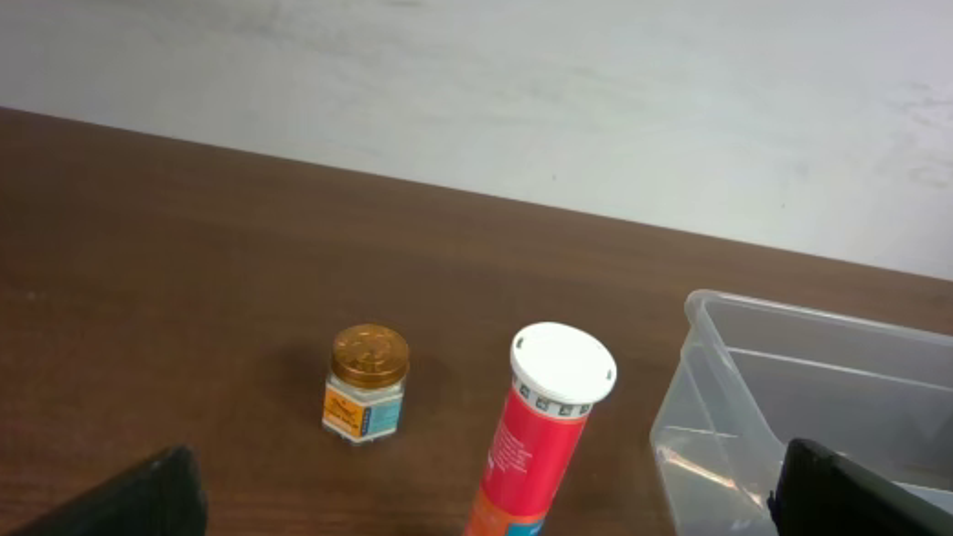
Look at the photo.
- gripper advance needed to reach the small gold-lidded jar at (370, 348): 7.1 inches
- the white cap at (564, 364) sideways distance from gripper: 0.9 inches right
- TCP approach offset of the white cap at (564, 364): 3.1 inches
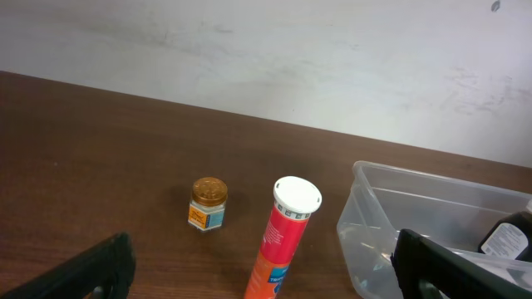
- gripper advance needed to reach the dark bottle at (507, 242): 7.3 inches
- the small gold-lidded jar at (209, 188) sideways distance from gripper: 2.5 inches left
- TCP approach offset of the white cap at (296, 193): 3.2 inches
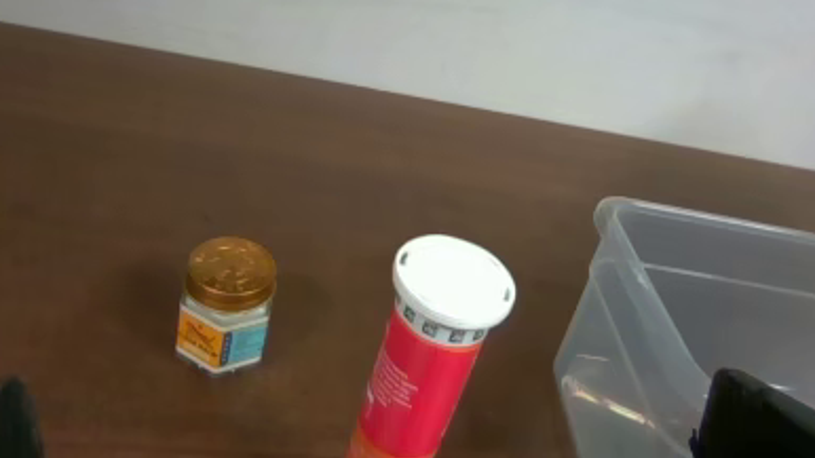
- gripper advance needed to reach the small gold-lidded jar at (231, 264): 7.1 inches
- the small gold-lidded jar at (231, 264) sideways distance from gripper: 2.5 inches left
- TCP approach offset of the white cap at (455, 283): 3.1 inches
